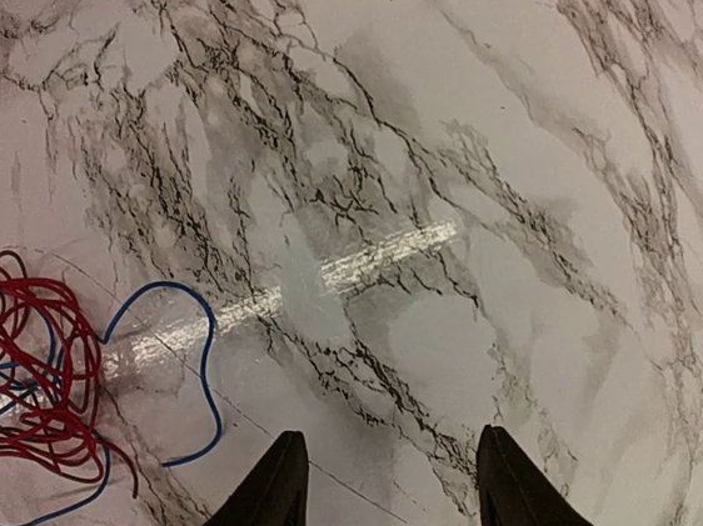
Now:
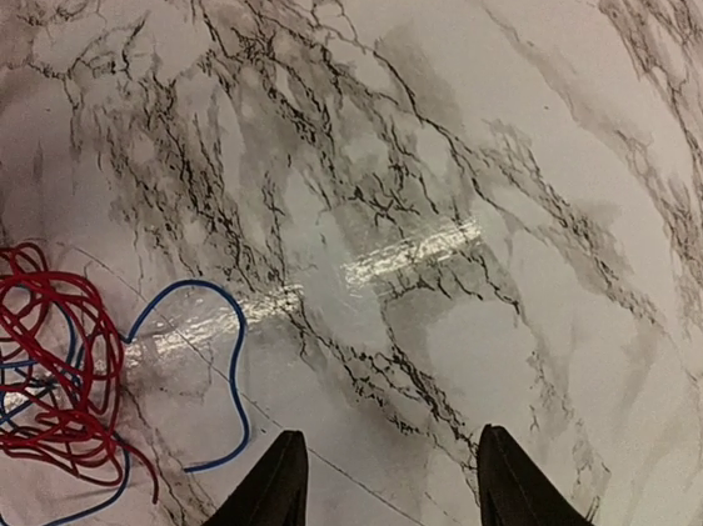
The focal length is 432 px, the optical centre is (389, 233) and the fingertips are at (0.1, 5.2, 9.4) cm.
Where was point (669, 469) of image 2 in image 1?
[638, 456]
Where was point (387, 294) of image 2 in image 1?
[348, 291]
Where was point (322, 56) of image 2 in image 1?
[283, 64]
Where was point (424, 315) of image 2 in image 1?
[385, 310]
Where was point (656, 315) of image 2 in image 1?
[617, 306]
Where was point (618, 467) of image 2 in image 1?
[585, 455]
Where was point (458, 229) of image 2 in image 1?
[416, 227]
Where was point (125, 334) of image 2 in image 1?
[101, 335]
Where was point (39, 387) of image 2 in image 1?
[21, 389]
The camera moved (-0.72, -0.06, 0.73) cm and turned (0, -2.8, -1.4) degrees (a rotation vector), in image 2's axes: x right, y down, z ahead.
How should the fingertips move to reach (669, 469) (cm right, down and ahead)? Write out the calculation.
Same point in image 1: (638, 456)
Lens distortion: too large to triangulate
Estimated depth ~ 16.8 cm
Right of the camera ~ 14.6 cm
Down from the camera ~ 12.3 cm
From the fingertips = (right, down, depth) - fingertips = (14.6, 12.3, 16.8) - (0.1, 5.2, 9.4) = (14.5, 7.1, 7.4) cm
If I closed now, would that point be between the fingertips? no
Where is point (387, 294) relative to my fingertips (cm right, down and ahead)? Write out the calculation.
Same point in image 1: (348, 291)
Lens distortion: small
Corrected for the turn = (348, 291) rotated by (0, 2.8, 1.4) degrees = (368, 290)
Parallax in x = 368 - 387 = -19 px
Pixels from centre = 368 - 389 = -21 px
Depth = (focal length * move right - pixels from centre * move ahead) / parallax = (432 * (-0.72) - (-21) * 0.73) / (-19) = (-311.04 - (-15.33)) / (-19) = -295.71 / (-19) = 15.6 cm
Right of the camera = (x - centre x) * depth / focal length = (387 - 389) * 15.6 / 432 = -0.1 cm
Down from the camera = (y - centre y) * depth / focal length = (294 - 233) * 15.6 / 432 = 2.2 cm
From the fingertips = (right, down, depth) - fingertips = (-0.1, 2.2, 15.6) - (0.1, 5.2, 9.4) = (-0.2, -3.0, 6.2) cm
If I closed now, would that point be between the fingertips? no
